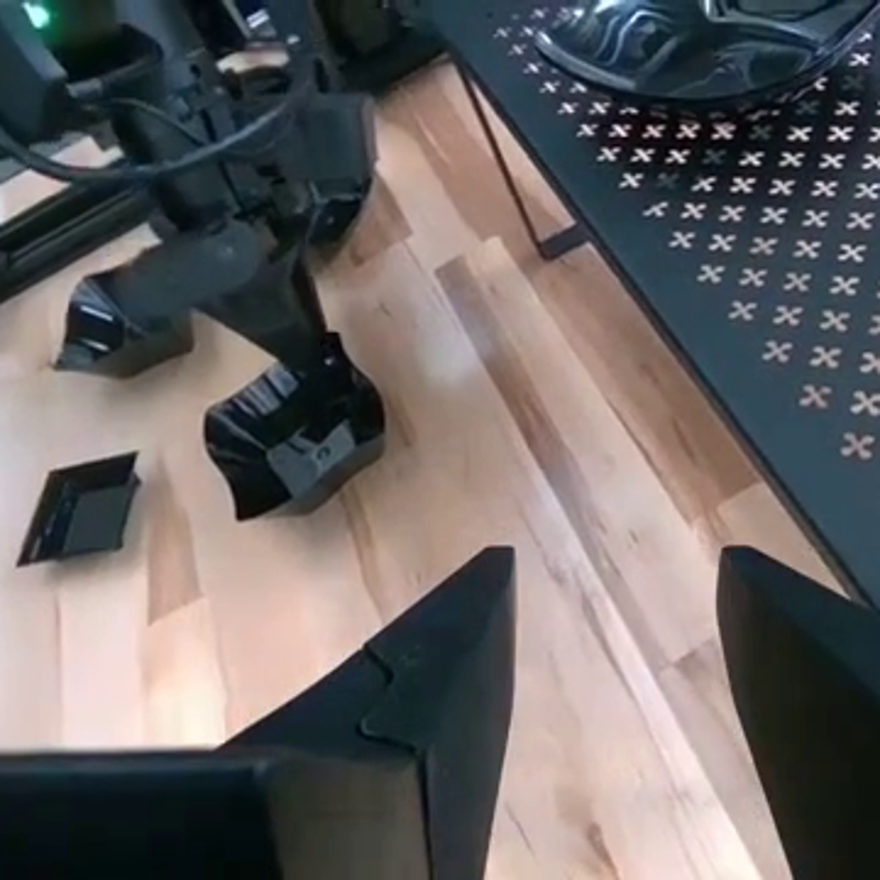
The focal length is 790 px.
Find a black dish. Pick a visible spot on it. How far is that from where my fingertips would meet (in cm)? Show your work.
Where the fingertips would meet: at (629, 574), depth ≈ 10.9 cm
Black dish: at (693, 57), depth ≈ 23.3 cm
Ahead = object depth - fingertip depth = 23.3 - 10.9 = 12.4 cm
Right of the fingertips ≈ 3.1 cm
Down from the fingertips ≈ -13.2 cm
Distance = √(ahead² + right² + down²) = √(12.4² + 3.1² + (-13.2)²) = 18.4 cm
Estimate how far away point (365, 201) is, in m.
0.511
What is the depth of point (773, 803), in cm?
8.7
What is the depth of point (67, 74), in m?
0.281
